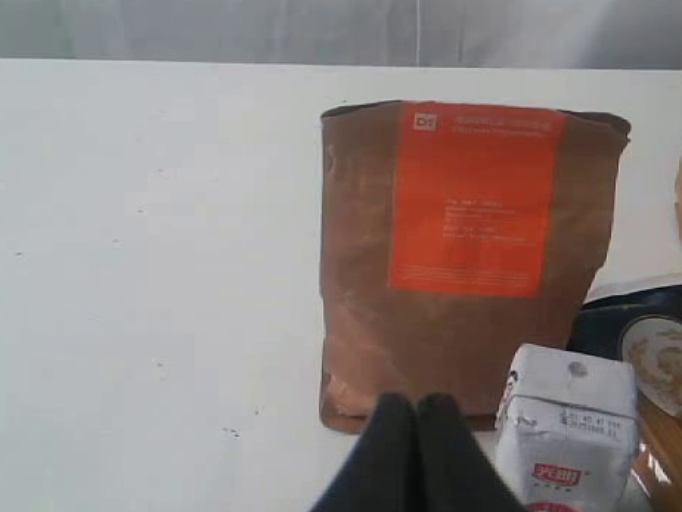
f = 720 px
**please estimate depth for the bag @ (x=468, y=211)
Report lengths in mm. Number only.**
301

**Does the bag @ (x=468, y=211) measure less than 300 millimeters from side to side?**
Yes

